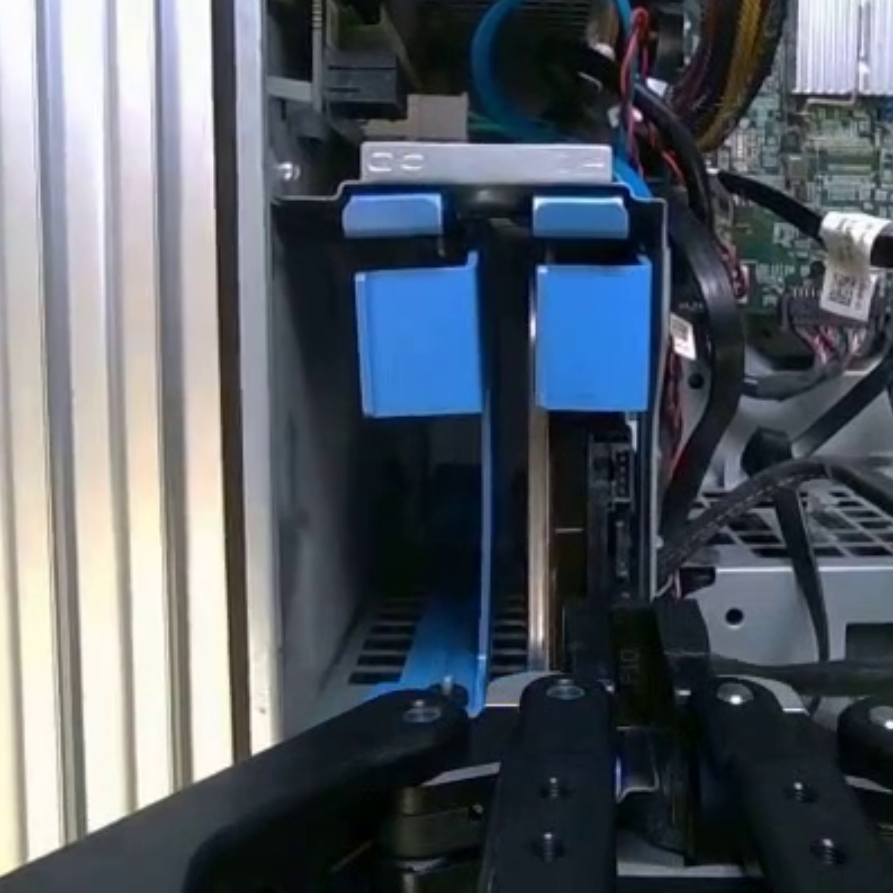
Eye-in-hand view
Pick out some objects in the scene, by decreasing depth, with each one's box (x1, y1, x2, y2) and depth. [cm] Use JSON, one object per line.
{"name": "black cable", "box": [745, 360, 846, 403], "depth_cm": 29.2}
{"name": "black cable", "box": [774, 488, 832, 715], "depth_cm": 23.0}
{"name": "black cable", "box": [576, 47, 715, 227], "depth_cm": 21.3}
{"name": "black cable", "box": [659, 207, 745, 531], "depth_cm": 19.8}

